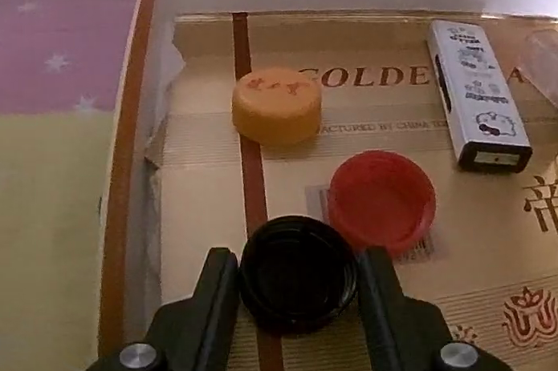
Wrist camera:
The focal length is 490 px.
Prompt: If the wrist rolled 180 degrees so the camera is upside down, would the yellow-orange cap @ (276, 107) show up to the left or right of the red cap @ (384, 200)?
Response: Right.

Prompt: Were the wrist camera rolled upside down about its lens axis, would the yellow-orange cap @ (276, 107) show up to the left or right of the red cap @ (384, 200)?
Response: Right.

